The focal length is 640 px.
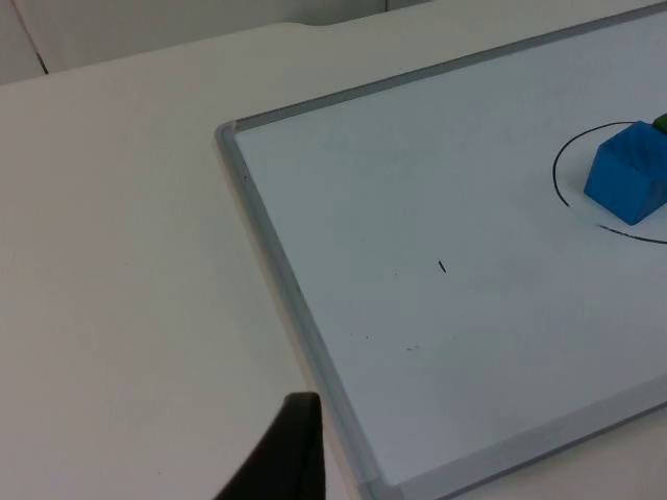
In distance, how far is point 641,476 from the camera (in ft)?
1.255

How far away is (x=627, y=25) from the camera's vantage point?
2.271ft

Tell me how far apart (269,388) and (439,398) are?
0.372 feet

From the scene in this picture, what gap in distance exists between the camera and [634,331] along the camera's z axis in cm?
44.5

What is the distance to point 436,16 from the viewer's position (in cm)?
72.7

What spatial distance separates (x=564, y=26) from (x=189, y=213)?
45.7cm

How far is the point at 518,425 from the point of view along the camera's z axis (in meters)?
0.405

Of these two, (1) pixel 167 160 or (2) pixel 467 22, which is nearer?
(1) pixel 167 160

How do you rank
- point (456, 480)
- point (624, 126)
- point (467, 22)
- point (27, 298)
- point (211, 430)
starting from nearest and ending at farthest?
point (456, 480) < point (211, 430) < point (27, 298) < point (624, 126) < point (467, 22)

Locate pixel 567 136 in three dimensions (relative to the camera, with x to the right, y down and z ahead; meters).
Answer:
(0.206, -0.112, 0.578)

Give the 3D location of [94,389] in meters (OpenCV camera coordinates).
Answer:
(-0.165, 0.087, 0.437)

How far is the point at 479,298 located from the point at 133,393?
0.826 ft

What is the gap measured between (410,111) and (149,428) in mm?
373

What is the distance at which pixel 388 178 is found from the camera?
0.556 m

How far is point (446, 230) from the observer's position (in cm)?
51.3

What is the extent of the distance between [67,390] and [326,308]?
18.6 centimetres

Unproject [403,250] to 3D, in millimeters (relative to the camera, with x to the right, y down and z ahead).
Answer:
(52, -9, 503)

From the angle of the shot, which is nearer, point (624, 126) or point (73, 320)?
point (73, 320)

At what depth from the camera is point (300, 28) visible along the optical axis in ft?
2.377

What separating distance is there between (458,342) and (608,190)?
17.9 cm

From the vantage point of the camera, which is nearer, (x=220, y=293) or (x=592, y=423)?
(x=592, y=423)

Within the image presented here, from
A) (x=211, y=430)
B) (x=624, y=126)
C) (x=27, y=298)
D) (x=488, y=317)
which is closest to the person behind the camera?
(x=211, y=430)

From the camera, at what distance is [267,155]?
1.917 feet
